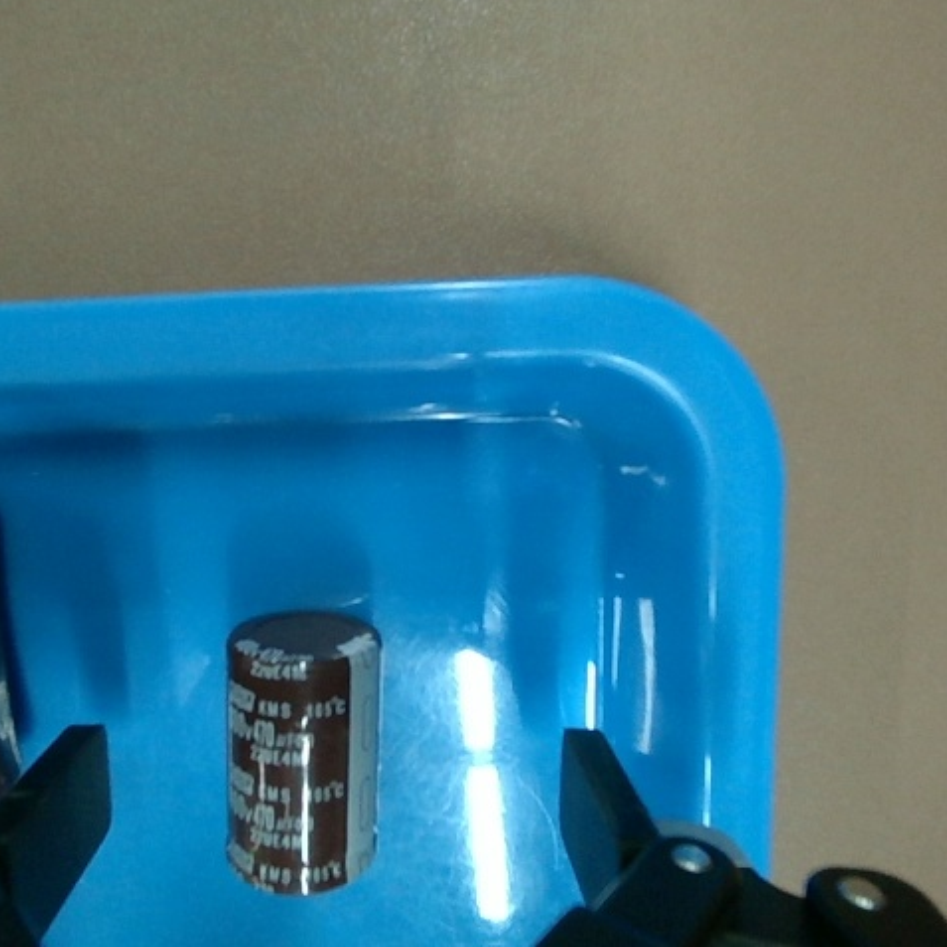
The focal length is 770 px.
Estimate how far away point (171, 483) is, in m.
0.160
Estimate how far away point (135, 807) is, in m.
0.172
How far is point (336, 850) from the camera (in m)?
0.144
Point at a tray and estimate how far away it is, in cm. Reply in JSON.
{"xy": [525, 475], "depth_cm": 16.0}
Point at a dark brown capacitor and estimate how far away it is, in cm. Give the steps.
Location: (304, 670)
Edges: (304, 612), (304, 894)
Apparent size = 894 - 612 = 282 px
Real size ~ 5.3 cm
Distance from the camera = focal length * real size / apparent size = 770 * 5.3 / 282 = 14.5 cm
